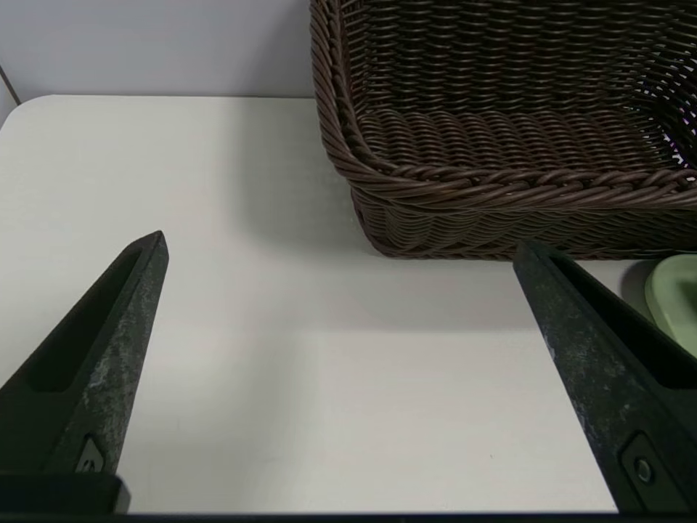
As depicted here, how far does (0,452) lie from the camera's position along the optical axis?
5.8 cm

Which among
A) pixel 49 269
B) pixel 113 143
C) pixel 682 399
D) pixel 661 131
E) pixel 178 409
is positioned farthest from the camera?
pixel 661 131

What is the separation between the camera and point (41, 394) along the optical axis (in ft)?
0.221

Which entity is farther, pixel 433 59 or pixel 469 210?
pixel 433 59

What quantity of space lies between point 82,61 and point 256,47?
0.442 ft

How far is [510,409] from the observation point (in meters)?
0.246

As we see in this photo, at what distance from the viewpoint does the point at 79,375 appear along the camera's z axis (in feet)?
0.234

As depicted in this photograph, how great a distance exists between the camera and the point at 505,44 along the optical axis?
0.336 meters

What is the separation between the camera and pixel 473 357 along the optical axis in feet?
0.855

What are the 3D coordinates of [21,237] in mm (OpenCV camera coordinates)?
(-207, -15, 276)

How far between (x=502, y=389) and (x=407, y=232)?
9.5cm

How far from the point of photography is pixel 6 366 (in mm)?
228

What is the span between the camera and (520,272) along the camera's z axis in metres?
0.125

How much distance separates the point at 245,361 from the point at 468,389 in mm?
118

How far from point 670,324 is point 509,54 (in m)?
0.203

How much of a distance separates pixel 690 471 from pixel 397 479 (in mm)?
167

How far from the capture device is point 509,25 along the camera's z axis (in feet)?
1.071

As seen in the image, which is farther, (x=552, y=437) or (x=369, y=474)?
(x=552, y=437)

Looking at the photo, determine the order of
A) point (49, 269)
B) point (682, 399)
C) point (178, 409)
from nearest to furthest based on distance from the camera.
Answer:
point (682, 399) → point (178, 409) → point (49, 269)

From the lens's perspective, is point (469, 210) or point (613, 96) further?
point (613, 96)

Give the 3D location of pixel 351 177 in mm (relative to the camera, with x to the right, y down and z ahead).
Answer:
(1, -35, 197)

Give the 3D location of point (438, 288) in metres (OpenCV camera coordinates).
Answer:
(0.053, 0.016, 0.285)

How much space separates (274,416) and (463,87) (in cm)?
27.1
